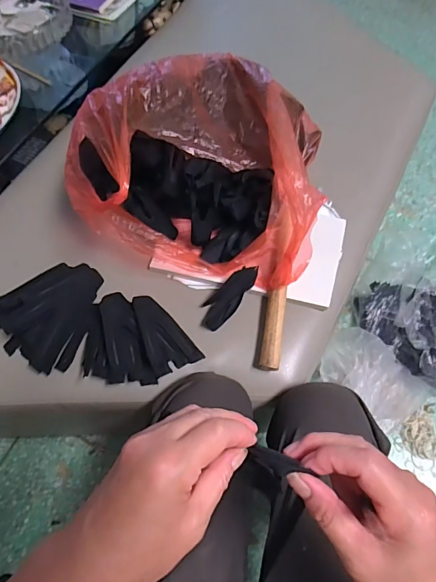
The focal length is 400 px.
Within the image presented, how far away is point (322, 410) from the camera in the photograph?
1.644ft

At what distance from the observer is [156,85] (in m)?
0.560

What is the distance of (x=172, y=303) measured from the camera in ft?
2.050

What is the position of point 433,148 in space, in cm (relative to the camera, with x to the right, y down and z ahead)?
(64.1, -42.4, 119.9)

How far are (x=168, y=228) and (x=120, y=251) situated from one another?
86 millimetres

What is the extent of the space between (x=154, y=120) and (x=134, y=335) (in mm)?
299

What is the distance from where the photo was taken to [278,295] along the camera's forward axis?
58.8 cm

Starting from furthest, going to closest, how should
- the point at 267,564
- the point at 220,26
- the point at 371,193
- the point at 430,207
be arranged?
the point at 430,207 → the point at 220,26 → the point at 371,193 → the point at 267,564

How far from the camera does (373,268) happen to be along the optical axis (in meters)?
0.977

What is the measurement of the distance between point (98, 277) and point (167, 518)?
0.475 meters

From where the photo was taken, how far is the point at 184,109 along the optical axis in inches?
22.68

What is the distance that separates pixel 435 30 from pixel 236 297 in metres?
1.516

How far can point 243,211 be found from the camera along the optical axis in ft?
1.923

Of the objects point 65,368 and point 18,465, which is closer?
point 65,368

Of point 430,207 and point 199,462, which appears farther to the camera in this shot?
point 430,207

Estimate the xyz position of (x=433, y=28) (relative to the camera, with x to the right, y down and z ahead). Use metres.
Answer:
(0.790, -0.964, 1.483)

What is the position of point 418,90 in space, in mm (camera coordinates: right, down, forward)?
(413, -413, 830)

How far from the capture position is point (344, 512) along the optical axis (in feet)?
0.808

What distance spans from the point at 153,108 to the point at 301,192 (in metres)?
0.237

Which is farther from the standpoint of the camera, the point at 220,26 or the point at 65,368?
the point at 220,26

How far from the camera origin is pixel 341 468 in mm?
244

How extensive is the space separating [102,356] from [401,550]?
432mm

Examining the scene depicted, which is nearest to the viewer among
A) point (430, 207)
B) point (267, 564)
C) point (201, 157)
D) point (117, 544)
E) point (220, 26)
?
point (117, 544)
